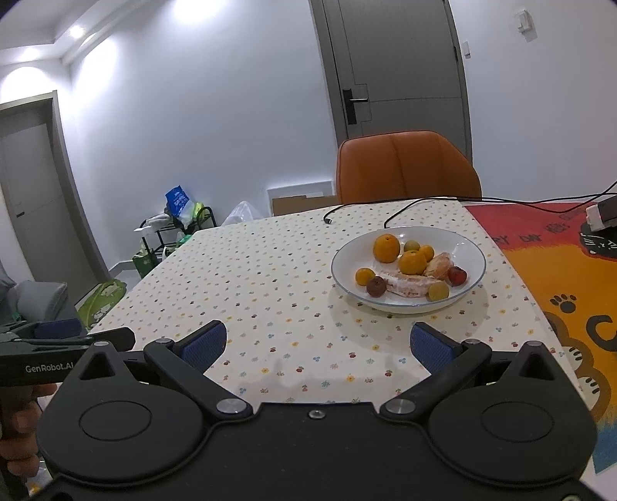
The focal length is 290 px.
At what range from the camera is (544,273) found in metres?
0.334

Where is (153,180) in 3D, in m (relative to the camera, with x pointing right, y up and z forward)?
(-1.341, 0.605, 2.034)

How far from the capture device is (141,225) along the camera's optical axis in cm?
203.3

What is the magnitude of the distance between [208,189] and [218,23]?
1265 millimetres

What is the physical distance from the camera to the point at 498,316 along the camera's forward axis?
28.7cm

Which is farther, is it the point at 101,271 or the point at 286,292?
the point at 101,271

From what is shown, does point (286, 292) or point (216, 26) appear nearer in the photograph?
point (286, 292)

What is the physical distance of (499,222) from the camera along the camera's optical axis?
0.502 m

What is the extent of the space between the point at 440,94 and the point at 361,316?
1756 mm

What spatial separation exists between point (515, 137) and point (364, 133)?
942 mm

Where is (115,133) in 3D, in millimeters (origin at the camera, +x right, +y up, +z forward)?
(-1734, 1039, 1862)

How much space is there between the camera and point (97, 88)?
1.668 m

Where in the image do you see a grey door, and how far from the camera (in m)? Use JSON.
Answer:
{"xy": [390, 69], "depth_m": 1.487}

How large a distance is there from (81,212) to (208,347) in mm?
2981

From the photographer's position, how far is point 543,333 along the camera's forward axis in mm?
236

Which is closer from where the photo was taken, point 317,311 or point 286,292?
point 317,311

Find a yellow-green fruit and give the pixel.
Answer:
[412,245]

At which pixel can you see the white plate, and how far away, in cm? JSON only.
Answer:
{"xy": [469, 249], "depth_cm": 36.9}

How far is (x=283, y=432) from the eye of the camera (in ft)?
0.160

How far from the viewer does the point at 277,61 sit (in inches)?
60.94

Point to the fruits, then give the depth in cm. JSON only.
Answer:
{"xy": [412, 268], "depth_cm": 37.3}
